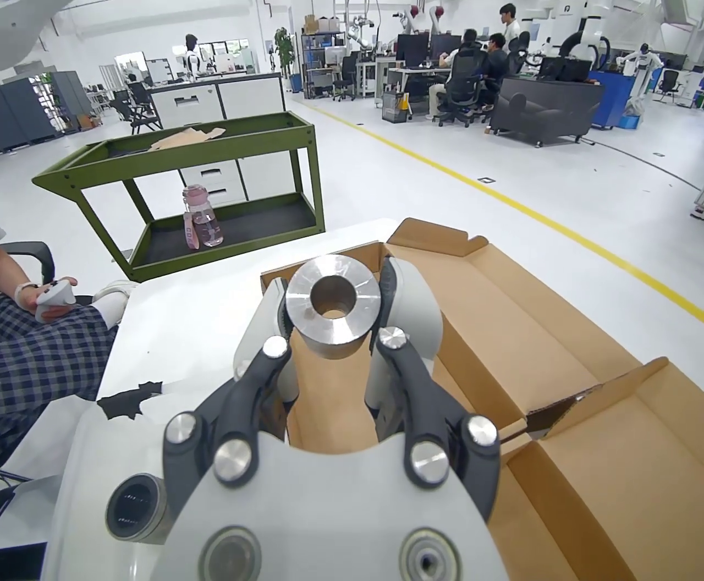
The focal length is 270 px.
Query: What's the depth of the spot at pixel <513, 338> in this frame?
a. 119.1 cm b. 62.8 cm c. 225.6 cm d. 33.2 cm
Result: d.
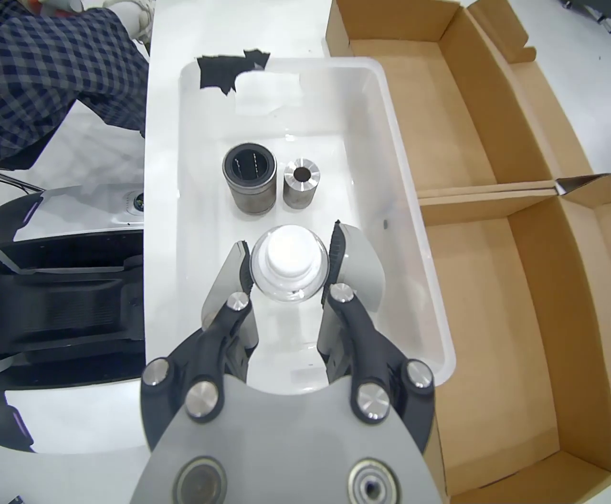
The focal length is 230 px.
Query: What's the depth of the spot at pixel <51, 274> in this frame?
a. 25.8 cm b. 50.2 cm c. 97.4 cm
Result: b.
